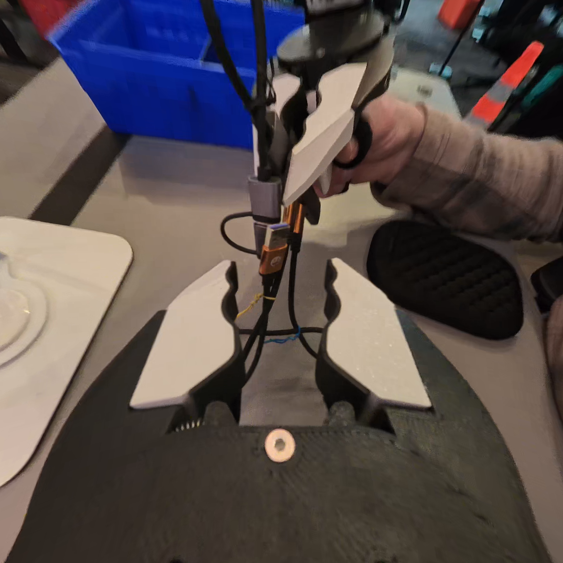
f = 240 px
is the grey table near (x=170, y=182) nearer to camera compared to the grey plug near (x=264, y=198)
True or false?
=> False
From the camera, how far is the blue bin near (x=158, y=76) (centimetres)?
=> 27.4 centimetres
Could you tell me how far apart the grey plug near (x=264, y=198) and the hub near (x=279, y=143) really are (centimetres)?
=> 2.8 centimetres
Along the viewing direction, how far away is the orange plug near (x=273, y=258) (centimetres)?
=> 13.4 centimetres
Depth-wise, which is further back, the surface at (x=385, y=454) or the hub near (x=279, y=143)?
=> The hub near (x=279, y=143)
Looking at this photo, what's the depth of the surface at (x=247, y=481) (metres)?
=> 0.044 metres
